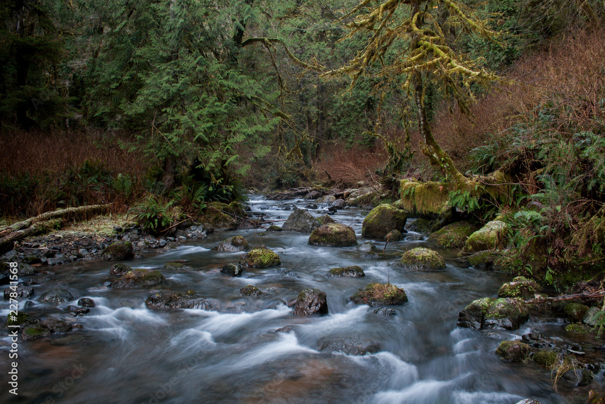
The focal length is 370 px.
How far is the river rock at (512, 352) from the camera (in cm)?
400.4
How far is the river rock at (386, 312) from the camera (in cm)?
535.2
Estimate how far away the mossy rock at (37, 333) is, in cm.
444.1
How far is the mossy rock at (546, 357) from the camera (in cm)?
380.1
